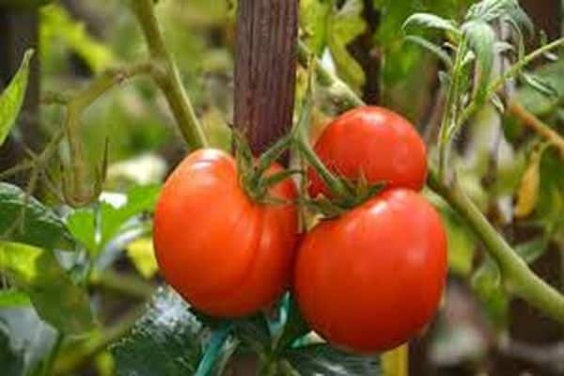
Estimate, in the real 3D scene, the distance from the green stem at 450,110 to the tomato cluster at 332,259. [centimetres] A rough figure will do.

11

Determine whether the ripe tomato at 223,237 is positioned at a distance of less than 57 centimetres from the camera.

No.

Depth to the green leaf at 110,217, please. [centimetres] A rough figure will do.

116

Could you estimate how far the tomato cluster at 332,259 is from the camera? [centimetres] A rough figure will do.

90

Length of the straight line joining the sunlit leaf at 482,54 and the ripe tomato at 223,237? [centimetres] A rough figure will do.

13

Estimate depth: the green stem at 450,110. [centimetres] A rough figure will do.

97

